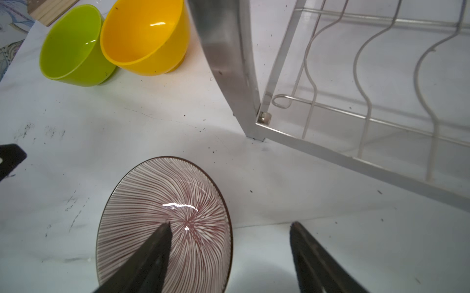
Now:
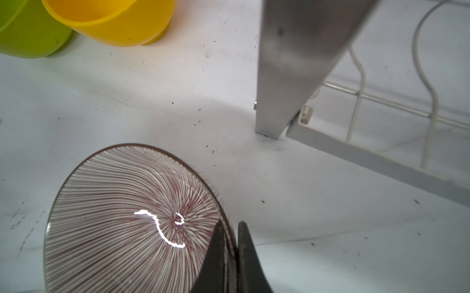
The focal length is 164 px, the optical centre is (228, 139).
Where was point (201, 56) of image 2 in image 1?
[206, 79]
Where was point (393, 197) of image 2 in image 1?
[359, 188]
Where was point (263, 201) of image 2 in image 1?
[251, 191]
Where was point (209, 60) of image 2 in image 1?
[212, 82]
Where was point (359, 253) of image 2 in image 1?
[330, 235]
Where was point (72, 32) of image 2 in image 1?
[116, 67]
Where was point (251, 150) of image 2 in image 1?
[242, 150]
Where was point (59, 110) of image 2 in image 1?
[104, 123]
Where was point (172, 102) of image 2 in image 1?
[184, 115]
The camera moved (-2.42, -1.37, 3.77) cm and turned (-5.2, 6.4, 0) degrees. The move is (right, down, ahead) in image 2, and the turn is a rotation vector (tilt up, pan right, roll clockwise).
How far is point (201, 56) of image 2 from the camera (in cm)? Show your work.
Same point in image 1: (206, 79)
Lens distortion: small, but non-square pixels can throw off triangulation
Depth by eye ≈ 16.2 cm
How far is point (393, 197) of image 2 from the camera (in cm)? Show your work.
Same point in image 1: (359, 188)
Lens distortion: small
With the camera's turn undone = (359, 188) rotated by (5.2, -6.4, 0) degrees = (329, 169)
Parallax in x = 329 - 393 = -64 px
Pixels from centre = 329 - 228 = 101 px
Depth = (focal length · move right - pixels from centre · move ahead) / parallax = (164 · (-2.42) - 101 · 3.77) / (-64) = (-396.88 - 380.77) / (-64) = -777.65 / (-64) = 12.2 cm
